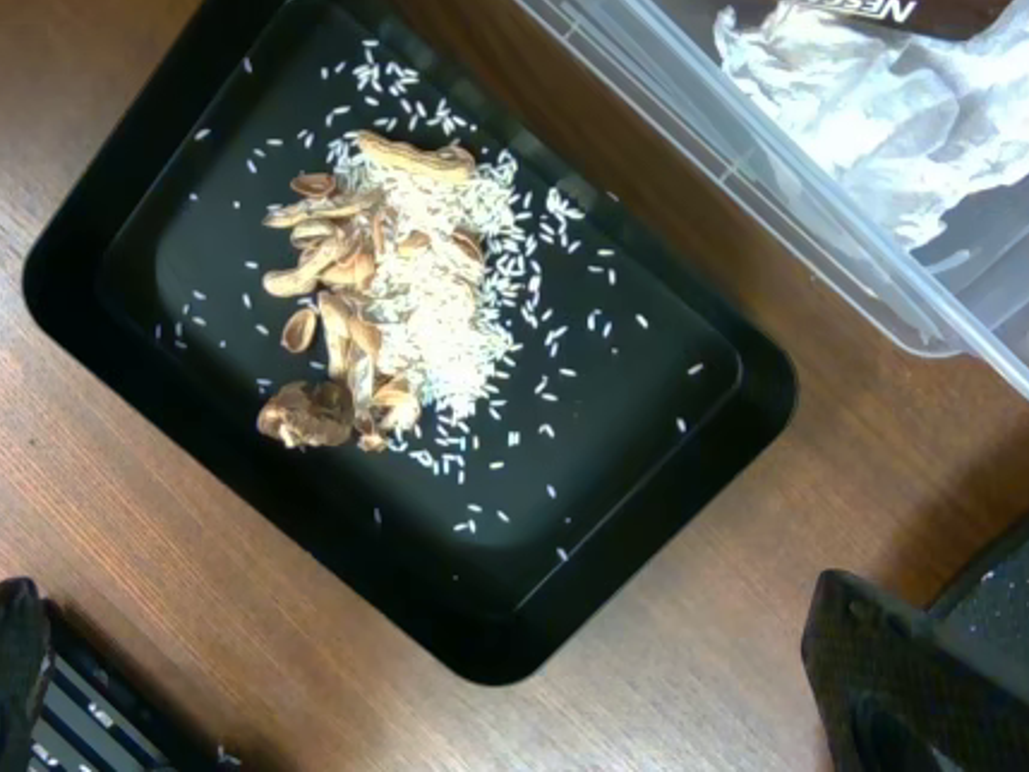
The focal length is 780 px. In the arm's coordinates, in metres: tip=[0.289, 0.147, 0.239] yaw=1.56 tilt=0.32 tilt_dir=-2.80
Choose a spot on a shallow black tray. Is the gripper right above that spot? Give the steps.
Shallow black tray: at (675, 403)
Spot straight below the gripper: (495, 335)
Error right in the image ~ 0.077 m
Error up in the image ~ -0.028 m
Image right, in the arm's axes = (cos(yaw), sin(yaw)) = (cos(1.56), sin(1.56)) = (0.011, 1.000)
Image up, in the arm's axes = (-sin(yaw), cos(yaw)) = (-1.000, 0.011)
Move = error right * image right + error up * image up = 0.077 * (0.011, 1.000) + (-0.028) * (-1.000, 0.011) = (0.029, 0.077) m
Target = tip + move = (0.289, 0.147) + (0.029, 0.077) = (0.318, 0.224) m
Length of the move = sqrt(0.029**2 + 0.077**2) = 0.082 m
Lined up (within 0.02 m)? 0.082 >= 0.02, so no
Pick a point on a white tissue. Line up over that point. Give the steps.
White tissue: at (929, 116)
Spot straight below the gripper: (495, 335)
Error right in the image ~ 0.160 m
Error up in the image ~ 0.090 m
Image right, in the arm's axes = (cos(yaw), sin(yaw)) = (cos(1.56), sin(1.56)) = (0.011, 1.000)
Image up, in the arm's axes = (-sin(yaw), cos(yaw)) = (-1.000, 0.011)
Move = error right * image right + error up * image up = 0.160 * (0.011, 1.000) + 0.090 * (-1.000, 0.011) = (-0.088, 0.161) m
Target = tip + move = (0.289, 0.147) + (-0.088, 0.161) = (0.201, 0.308) m
Length of the move = sqrt((-0.088)**2 + 0.161**2) = 0.183 m
Lined up before the move (within 0.02 m)? 0.183 >= 0.02, so no
